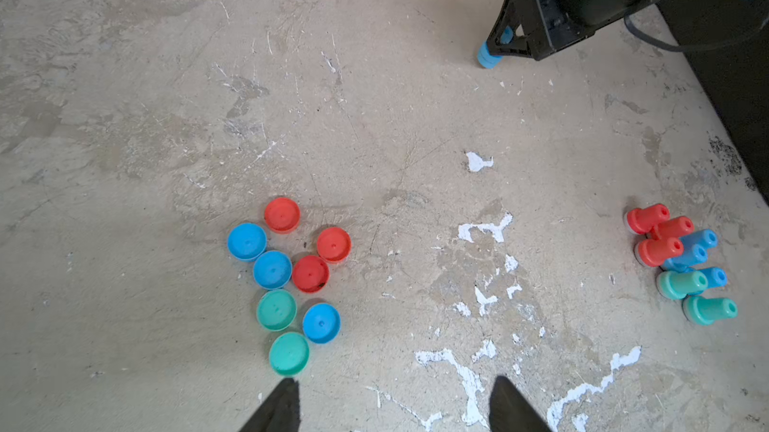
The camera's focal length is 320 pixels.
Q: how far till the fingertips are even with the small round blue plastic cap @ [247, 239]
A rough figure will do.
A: 14 centimetres along the approach axis.
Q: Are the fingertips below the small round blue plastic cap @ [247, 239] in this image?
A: Yes.
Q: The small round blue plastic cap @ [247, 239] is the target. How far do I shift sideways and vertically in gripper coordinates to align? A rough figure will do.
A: Shift 11 centimetres left and 3 centimetres down.
